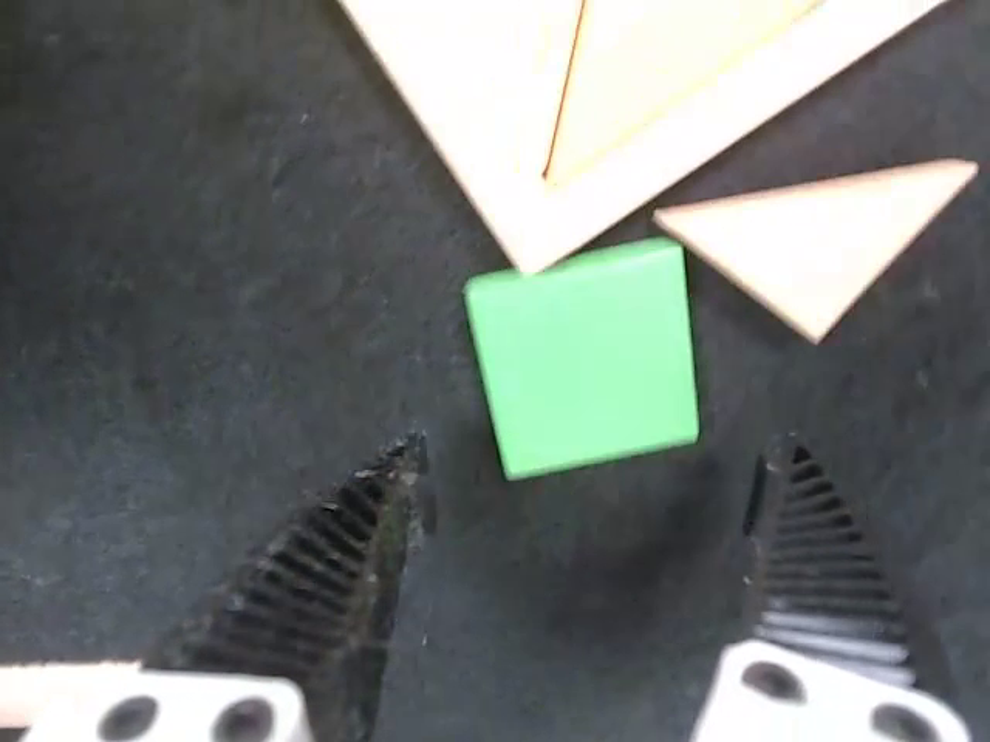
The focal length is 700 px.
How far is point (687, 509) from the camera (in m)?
0.151
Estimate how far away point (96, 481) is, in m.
0.142
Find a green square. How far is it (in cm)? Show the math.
Pixel: (582, 340)
Edge pixels: (484, 380), (691, 336)
Span in pixels = sqrt((691 - 484)**2 + (380 - 336)**2) = 212 px
Actual span ~ 3.8 cm
Distance = focal length * actual span / span in pixels = 700 * 3.8 / 212 = 12.5 cm
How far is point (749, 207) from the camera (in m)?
0.119
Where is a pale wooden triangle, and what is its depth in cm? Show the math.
Pixel: (806, 246)
Edge pixels: (814, 182), (838, 317)
Span in pixels = sqrt((838 - 814)**2 + (317 - 182)**2) = 137 px
Actual span ~ 2.4 cm
Distance = focal length * actual span / span in pixels = 700 * 2.4 / 137 = 12.3 cm
